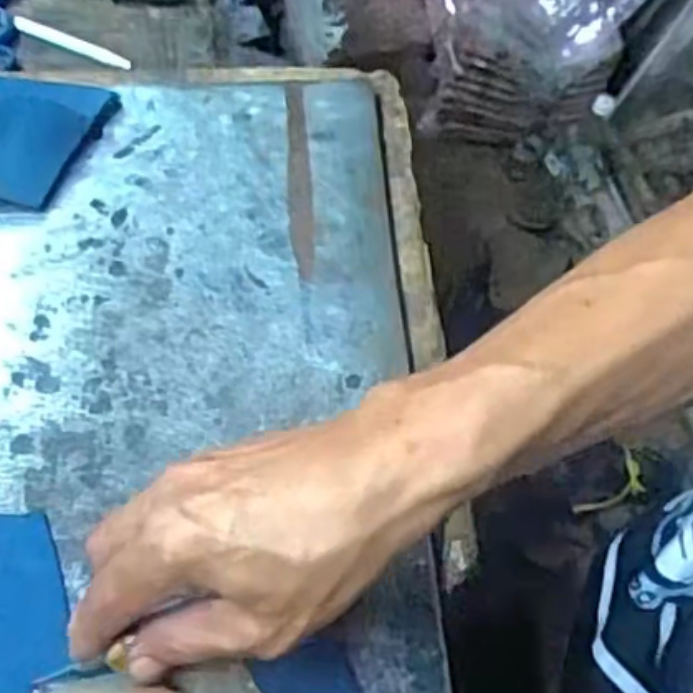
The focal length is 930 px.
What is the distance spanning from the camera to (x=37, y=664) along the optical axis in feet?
1.228

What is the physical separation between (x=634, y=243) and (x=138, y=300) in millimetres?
248

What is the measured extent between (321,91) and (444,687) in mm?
334

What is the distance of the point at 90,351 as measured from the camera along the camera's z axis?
45.3 cm

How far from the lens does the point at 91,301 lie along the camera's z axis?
0.468 meters

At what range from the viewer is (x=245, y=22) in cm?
108.5

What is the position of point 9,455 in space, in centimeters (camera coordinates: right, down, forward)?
(-15.6, 5.1, 42.1)

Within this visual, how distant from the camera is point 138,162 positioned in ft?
1.692

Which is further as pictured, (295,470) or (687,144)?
(687,144)

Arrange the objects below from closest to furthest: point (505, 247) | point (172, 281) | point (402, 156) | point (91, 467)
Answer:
point (91, 467)
point (172, 281)
point (402, 156)
point (505, 247)

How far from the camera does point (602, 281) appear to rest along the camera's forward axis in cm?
33.5

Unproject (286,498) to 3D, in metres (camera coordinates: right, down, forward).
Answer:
(-0.020, 0.051, 0.312)

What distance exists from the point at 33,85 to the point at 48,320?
0.152 m

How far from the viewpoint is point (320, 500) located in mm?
310

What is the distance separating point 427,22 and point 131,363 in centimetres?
175.0

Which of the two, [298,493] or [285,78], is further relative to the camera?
[285,78]

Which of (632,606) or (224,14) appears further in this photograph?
(224,14)

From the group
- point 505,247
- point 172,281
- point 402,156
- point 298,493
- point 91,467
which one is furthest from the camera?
point 505,247

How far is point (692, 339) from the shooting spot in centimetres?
32.6

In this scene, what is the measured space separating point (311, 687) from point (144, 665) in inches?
2.93

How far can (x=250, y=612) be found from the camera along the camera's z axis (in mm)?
314

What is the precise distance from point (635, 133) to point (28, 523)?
1.647m

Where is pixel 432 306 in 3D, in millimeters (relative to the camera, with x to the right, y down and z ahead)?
(45, -21, 497)
